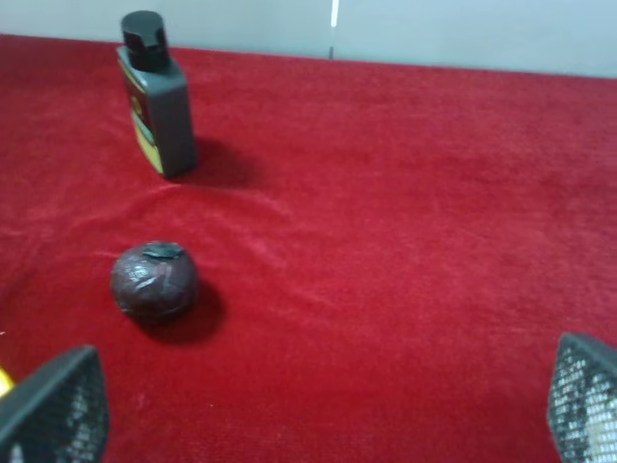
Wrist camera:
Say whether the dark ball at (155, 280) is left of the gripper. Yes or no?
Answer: yes
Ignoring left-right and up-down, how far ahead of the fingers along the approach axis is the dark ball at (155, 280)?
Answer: 0.246m more.
